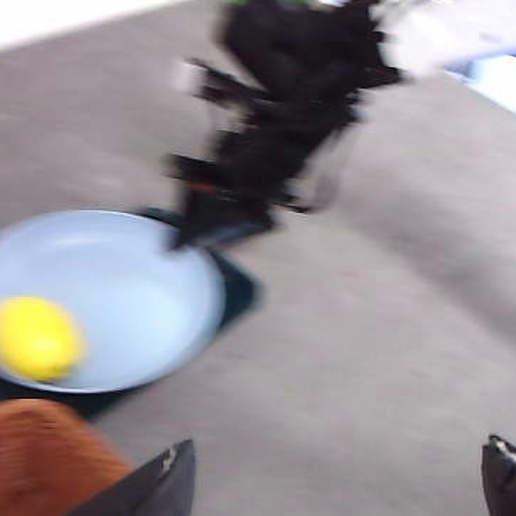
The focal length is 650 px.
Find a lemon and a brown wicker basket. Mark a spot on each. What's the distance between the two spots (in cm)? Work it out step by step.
Lemon: pixel (33, 335), depth ≈ 49.1 cm
Brown wicker basket: pixel (23, 462), depth ≈ 44.7 cm
Difference across the image ≈ 8.8 cm
Depth difference = 49.1 − 44.7 = 4.4 cm
Total distance = √(difference across the image² + depth difference²) = √(8.8² + 4.4²) = 9.8 cm
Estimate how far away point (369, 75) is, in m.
0.454
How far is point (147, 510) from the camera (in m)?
0.105
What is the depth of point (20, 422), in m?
0.433
